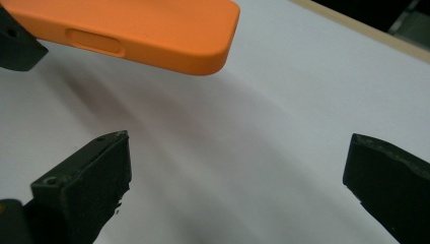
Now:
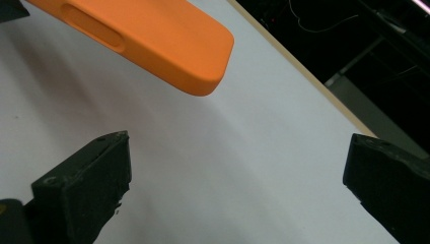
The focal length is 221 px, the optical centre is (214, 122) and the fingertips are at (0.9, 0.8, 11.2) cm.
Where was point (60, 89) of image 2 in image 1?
[102, 109]
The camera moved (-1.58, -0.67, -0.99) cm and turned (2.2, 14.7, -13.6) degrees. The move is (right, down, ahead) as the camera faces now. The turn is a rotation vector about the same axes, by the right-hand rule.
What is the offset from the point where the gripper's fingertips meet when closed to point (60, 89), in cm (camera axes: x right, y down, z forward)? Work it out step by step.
Match in image 1: (102, 109)
Lens distortion: small
Without the rotation = (102, 109) rotated by (-2.2, -14.7, 13.6) degrees = (26, 78)
Parallax in x = 26 − 60 = -34 px
Pixels from centre = 26 − 214 = -188 px
Depth = (focal length × move right − pixels from centre × move ahead) ÷ parallax = (221 × (-1.58) − (-188) × (-0.99)) ÷ (-34) = (-349.18 − 186.12) ÷ (-34) = -535.3 ÷ (-34) = 15.7 cm
Right of the camera ≈ -11.1 cm
Down from the camera ≈ -2.4 cm
Offset = (right, down, depth) − fingertips = (-11.1, -2.4, 15.7) − (0.9, 0.8, 11.2) = (-12.0, -3.2, 4.5) cm
Between the fingers? no
